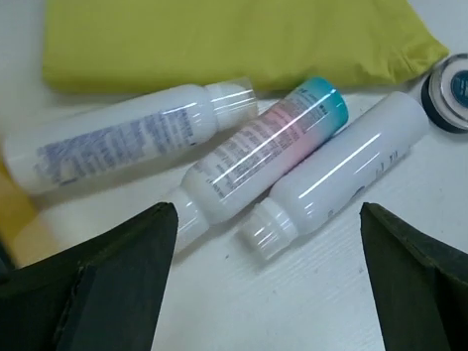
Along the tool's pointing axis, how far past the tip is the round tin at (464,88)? 16.9 centimeters
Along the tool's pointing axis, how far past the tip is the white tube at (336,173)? 8.5 centimeters
